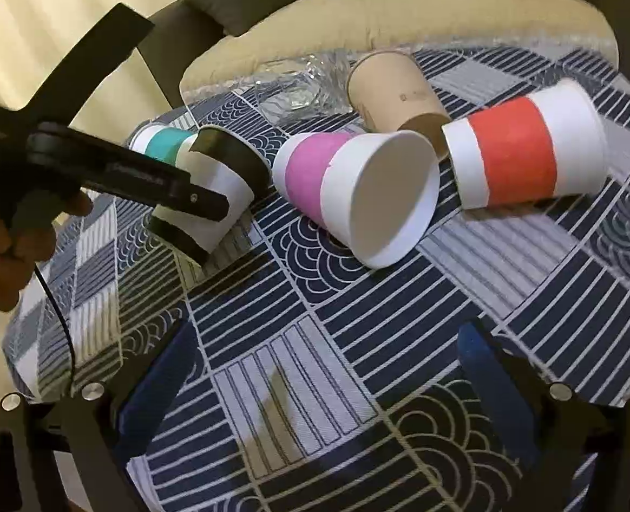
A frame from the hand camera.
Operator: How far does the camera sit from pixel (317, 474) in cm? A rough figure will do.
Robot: about 14 cm
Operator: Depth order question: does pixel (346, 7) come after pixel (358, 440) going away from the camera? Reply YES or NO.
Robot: YES
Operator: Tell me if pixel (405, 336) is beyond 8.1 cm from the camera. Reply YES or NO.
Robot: YES
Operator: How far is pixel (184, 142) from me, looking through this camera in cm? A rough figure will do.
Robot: about 28 cm
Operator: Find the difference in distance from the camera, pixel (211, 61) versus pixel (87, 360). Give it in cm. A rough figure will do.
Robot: about 54 cm
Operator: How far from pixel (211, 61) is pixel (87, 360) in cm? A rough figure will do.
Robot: about 83 cm
